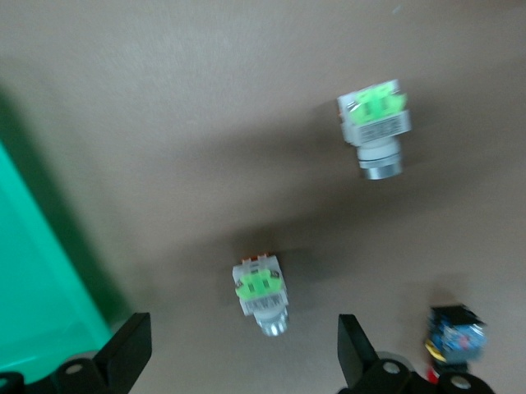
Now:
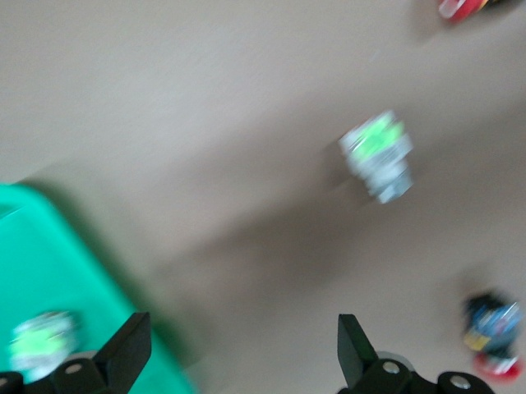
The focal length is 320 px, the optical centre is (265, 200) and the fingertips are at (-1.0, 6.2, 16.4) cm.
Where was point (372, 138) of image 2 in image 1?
[370, 104]
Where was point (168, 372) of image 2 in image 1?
[92, 325]
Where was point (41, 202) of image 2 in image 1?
out of view
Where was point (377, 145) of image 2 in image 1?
[376, 112]
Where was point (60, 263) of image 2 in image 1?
out of view
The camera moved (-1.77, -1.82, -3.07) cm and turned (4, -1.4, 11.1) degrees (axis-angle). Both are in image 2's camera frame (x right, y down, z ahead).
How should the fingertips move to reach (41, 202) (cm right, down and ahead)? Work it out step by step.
Same point in image 1: out of view, so can't triangulate
Depth ≈ 23.9 cm
Right of the camera ≈ -17.0 cm
Down from the camera ≈ 0.1 cm
From the fingertips = (right, down, depth) − fingertips = (-17.0, 0.1, 23.9) − (-1.0, 6.2, 16.4) = (-16.0, -6.1, 7.5) cm
Between the fingers? no
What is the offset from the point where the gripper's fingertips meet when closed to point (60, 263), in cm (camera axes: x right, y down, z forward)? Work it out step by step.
Same point in image 1: out of view, so can't triangulate
Depth ≈ 27.0 cm
Right of the camera ≈ -17.5 cm
Down from the camera ≈ 5.4 cm
From the fingertips = (right, down, depth) − fingertips = (-17.5, 5.4, 27.0) − (-1.0, 6.2, 16.4) = (-16.5, -0.8, 10.6) cm
Between the fingers? no
